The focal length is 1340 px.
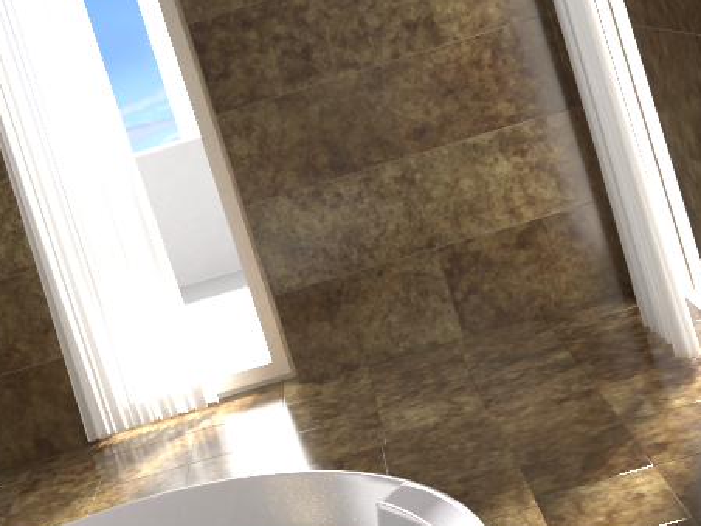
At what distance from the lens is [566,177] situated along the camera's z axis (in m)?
5.06

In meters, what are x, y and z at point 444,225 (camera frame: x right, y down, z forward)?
(0.34, -0.15, 5.08)

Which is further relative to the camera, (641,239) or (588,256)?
(588,256)

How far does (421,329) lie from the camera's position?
516cm

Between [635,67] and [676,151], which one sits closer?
[676,151]

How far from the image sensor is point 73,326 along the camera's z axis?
5.09 metres

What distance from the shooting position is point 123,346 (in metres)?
5.07

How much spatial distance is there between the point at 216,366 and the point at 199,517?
6.90ft

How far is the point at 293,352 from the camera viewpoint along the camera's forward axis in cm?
516

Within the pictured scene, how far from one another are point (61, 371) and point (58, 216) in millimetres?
602

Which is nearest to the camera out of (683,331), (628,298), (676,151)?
(676,151)

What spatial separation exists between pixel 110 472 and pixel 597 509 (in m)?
1.96

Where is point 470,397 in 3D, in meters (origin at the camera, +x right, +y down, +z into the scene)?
(0.38, 0.43, 4.53)

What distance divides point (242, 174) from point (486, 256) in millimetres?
952

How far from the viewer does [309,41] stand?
16.1 ft

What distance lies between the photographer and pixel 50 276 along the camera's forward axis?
197 inches

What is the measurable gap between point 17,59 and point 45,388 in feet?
4.16

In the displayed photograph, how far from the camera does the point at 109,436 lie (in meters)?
5.23

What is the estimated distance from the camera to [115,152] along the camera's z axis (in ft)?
16.3

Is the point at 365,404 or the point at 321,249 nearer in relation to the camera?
the point at 365,404

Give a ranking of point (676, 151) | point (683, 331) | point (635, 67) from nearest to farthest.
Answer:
point (676, 151) → point (683, 331) → point (635, 67)

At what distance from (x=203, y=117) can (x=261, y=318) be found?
2.66 ft

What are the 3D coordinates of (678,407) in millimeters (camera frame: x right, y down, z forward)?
(908, 390, 3992)
